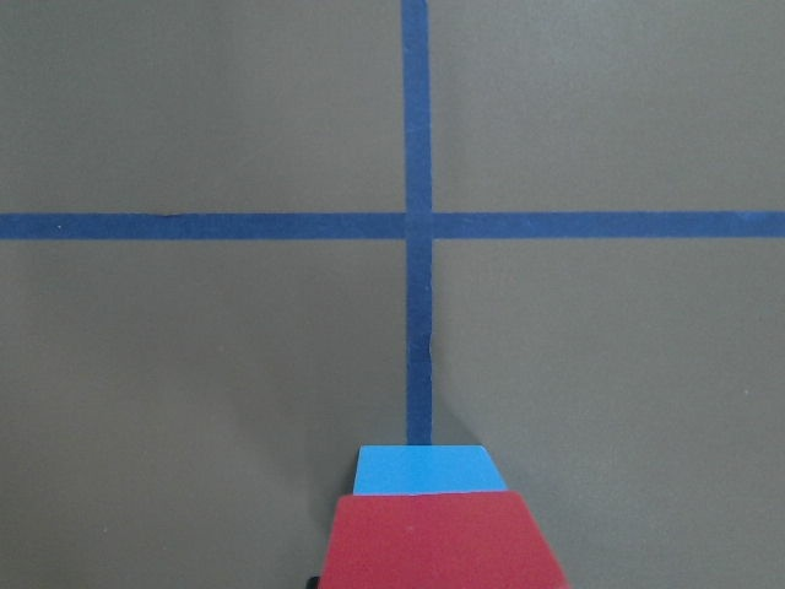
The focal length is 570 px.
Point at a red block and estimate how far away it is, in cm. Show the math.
Position in the image: (442, 540)
Endpoints: (330, 540), (545, 540)
Size in pixels = 545 − 330 = 215 px
Real size ≈ 5.2 cm
Depth = focal length × real size / size in pixels = 570 × 5.2 / 215 = 13.8 cm
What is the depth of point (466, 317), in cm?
21.9
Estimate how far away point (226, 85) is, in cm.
21.4
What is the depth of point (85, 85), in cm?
21.4
